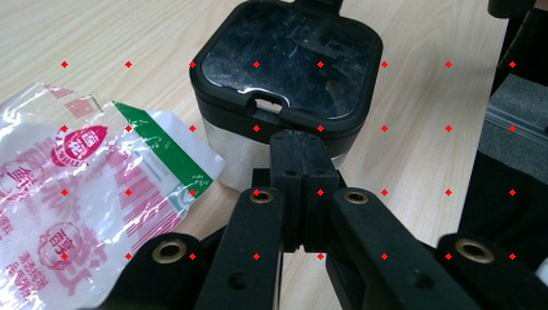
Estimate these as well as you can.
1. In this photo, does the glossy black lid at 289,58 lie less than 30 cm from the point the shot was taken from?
Yes.
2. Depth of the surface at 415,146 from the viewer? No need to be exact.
The surface at 415,146 sits 21 cm from the camera.
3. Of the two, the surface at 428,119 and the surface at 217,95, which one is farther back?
Out of the surface at 428,119 and the surface at 217,95, the one further from the camera is the surface at 428,119.
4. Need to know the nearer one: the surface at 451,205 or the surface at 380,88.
When the surface at 451,205 and the surface at 380,88 are compared by distance to the camera, the closer is the surface at 451,205.
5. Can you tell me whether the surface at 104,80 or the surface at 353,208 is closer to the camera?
The nearer to the camera, of the surface at 104,80 and the surface at 353,208, is the surface at 353,208.
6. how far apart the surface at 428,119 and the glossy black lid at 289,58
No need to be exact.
The distance of the surface at 428,119 from the glossy black lid at 289,58 is about 16 cm.
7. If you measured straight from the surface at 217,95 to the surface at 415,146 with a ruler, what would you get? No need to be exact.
The estimated distance from the surface at 415,146 to the surface at 217,95 is 16 cm.
